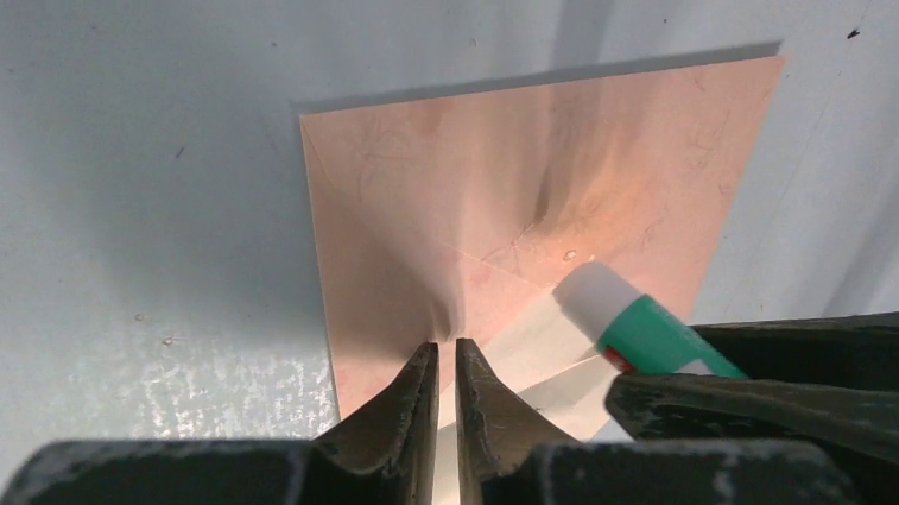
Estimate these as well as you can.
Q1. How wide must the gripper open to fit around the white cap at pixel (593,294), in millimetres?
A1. 17

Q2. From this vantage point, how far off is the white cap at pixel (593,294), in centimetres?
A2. 12.9

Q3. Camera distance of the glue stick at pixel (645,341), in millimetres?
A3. 119

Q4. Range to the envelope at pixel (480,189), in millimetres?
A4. 129

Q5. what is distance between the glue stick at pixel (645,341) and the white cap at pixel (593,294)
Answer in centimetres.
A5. 1.8

